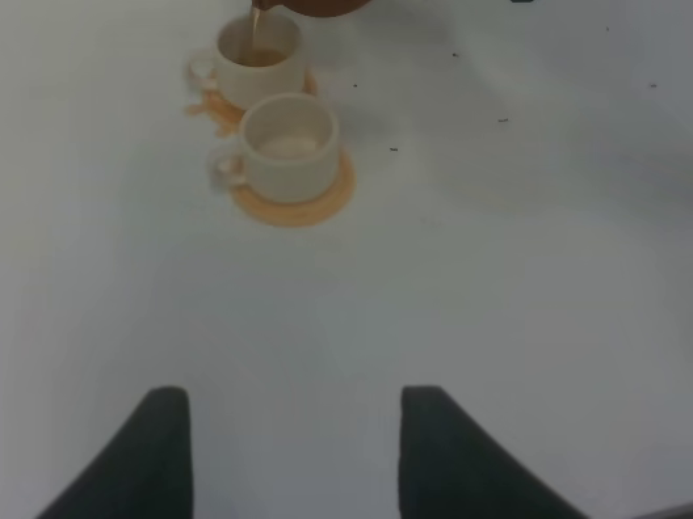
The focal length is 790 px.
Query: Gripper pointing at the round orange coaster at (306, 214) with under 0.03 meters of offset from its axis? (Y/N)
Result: N.
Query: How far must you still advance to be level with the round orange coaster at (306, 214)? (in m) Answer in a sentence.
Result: Along where the gripper points, the separation between its tips and the round orange coaster at (306, 214) is 0.233 meters.
